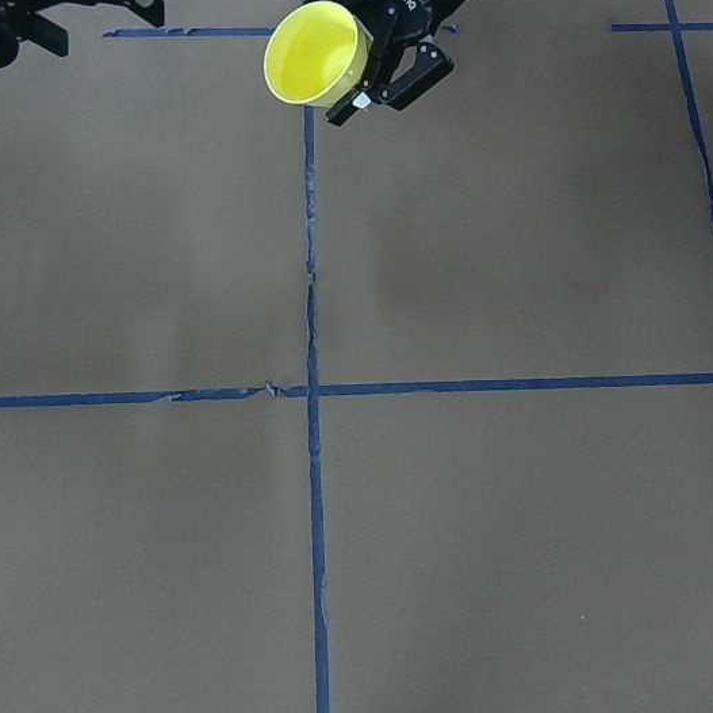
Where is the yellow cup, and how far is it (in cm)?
(310, 41), 76.3 cm
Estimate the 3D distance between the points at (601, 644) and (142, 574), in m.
0.377
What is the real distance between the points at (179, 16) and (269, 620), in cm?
62.1
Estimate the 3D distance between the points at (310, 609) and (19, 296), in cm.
38.5
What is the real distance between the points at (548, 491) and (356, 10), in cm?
43.4
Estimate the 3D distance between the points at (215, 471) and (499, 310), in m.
0.297
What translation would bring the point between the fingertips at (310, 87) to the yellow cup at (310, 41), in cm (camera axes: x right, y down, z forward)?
-0.1, -3.9, 0.9
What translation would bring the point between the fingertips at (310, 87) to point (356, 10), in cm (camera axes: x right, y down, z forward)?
3.8, -5.6, -2.3
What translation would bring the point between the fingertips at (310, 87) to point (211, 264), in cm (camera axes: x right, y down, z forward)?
-10.2, 14.1, 12.4
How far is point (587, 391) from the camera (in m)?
0.846
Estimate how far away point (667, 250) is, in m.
0.910
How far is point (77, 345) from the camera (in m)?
0.843
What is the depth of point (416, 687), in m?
0.738
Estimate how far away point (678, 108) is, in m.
0.974
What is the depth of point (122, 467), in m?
0.800
